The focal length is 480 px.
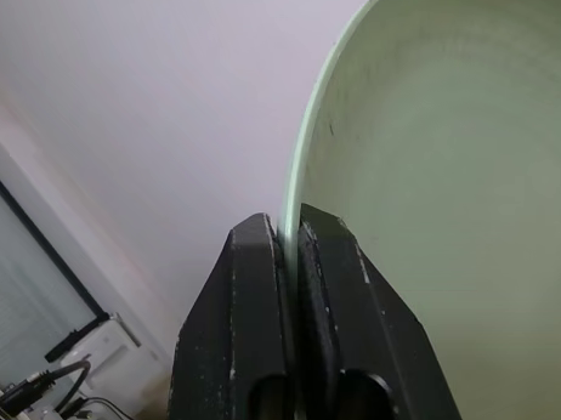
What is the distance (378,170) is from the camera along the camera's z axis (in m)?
0.131

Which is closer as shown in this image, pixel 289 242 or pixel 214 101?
pixel 289 242

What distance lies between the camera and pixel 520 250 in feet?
0.512

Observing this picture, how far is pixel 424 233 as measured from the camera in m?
0.137

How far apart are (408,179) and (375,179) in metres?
0.012

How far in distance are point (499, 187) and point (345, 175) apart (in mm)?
62

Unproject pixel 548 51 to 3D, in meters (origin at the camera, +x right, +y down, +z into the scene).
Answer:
(0.089, -0.053, 0.164)

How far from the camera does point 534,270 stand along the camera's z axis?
0.517 feet

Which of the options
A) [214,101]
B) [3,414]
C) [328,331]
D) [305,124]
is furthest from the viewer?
[214,101]

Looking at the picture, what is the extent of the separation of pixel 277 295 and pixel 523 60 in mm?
138

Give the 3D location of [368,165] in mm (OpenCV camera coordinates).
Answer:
(23, -12, 129)

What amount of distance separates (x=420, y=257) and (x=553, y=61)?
8.8cm

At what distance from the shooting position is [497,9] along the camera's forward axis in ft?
0.489

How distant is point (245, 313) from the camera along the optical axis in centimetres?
6.5

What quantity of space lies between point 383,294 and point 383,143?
0.071m

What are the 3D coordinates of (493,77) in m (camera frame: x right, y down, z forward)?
(0.068, -0.043, 0.157)

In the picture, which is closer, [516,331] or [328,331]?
[328,331]

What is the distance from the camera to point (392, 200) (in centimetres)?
13.3

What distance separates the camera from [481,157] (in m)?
0.153

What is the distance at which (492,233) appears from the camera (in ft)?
0.496

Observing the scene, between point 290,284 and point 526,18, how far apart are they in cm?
13.1

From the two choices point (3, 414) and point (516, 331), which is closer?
point (516, 331)

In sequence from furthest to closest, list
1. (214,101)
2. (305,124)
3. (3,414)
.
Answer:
1. (214,101)
2. (3,414)
3. (305,124)
